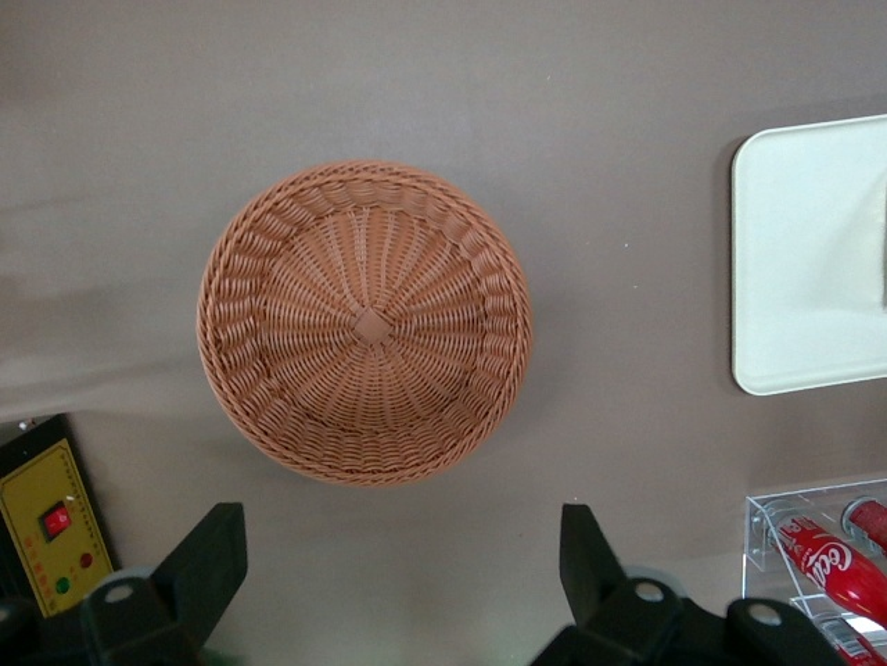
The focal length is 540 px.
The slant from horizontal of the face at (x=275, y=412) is 58°.
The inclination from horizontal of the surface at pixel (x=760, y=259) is 0°.
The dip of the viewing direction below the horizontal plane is 77°.
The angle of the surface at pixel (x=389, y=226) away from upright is 89°.
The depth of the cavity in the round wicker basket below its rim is 4.6 cm.
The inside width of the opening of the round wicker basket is 27.3 cm.
